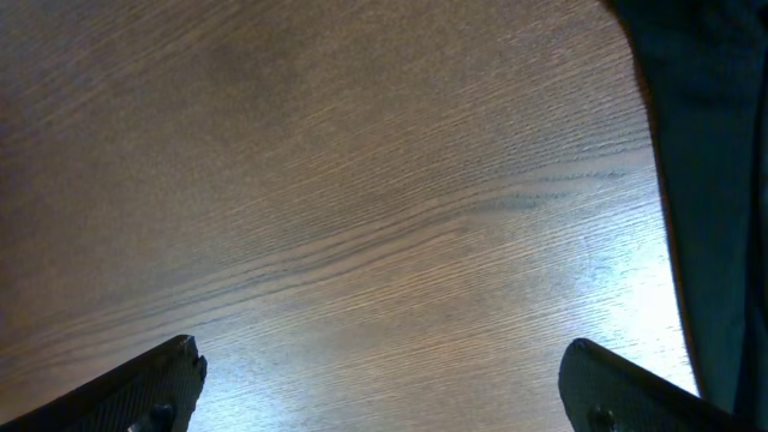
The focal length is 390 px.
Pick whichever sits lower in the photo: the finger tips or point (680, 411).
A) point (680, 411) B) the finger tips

A) point (680, 411)

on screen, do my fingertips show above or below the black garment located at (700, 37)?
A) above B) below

B) below

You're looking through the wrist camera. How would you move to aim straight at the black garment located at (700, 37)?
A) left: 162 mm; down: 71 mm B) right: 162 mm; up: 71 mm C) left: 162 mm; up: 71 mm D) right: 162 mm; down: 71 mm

B) right: 162 mm; up: 71 mm

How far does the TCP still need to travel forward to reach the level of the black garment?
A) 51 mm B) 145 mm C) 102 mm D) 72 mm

B) 145 mm

